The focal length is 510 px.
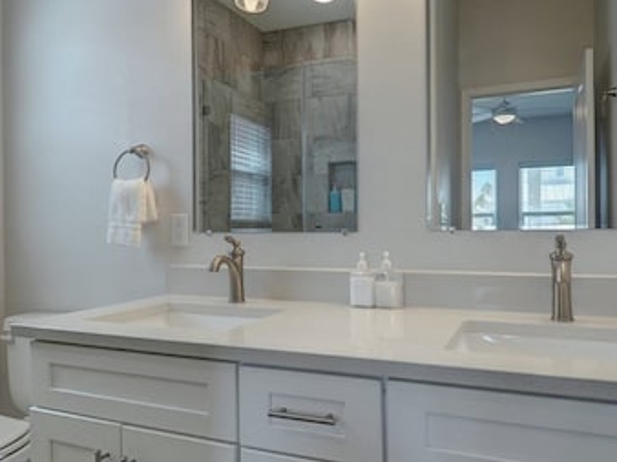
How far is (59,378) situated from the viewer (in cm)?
126

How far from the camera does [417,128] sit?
1.47 m

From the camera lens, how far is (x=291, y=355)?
97cm

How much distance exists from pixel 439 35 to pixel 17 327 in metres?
1.36

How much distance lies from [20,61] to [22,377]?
1.27 m

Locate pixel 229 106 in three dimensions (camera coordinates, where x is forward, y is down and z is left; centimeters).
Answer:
(174, -42, 27)

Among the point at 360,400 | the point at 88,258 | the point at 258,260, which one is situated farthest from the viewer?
the point at 88,258

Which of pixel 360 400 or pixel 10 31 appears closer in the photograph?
pixel 360 400

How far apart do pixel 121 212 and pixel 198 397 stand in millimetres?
920

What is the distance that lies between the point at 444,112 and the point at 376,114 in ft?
0.66

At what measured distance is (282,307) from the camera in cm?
151

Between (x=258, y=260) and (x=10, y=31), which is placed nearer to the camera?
(x=258, y=260)

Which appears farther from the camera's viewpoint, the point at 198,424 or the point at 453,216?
the point at 453,216

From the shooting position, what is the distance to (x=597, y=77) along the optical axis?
1.26 metres

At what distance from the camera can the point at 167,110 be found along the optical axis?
1.83 meters

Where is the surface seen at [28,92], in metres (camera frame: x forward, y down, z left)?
(2.14, -0.57, 1.15)

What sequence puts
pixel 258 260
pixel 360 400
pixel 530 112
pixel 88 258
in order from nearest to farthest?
pixel 360 400 → pixel 530 112 → pixel 258 260 → pixel 88 258

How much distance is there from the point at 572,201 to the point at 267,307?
90 centimetres

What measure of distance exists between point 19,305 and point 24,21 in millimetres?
1184

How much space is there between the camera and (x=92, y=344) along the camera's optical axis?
1196mm

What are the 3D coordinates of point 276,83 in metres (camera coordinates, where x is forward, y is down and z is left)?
(1.66, -0.48, 0.10)

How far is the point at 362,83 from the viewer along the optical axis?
5.04ft

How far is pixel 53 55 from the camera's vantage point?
2.07 meters
